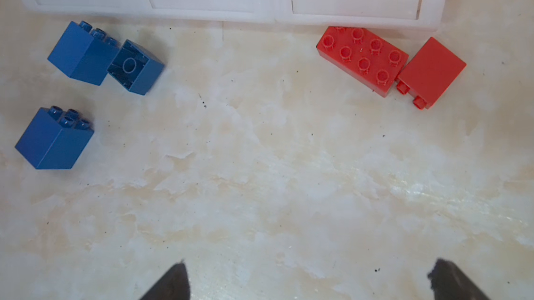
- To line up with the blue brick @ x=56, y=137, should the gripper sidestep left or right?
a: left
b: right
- a
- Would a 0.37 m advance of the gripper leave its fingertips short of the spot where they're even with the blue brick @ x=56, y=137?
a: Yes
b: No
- b
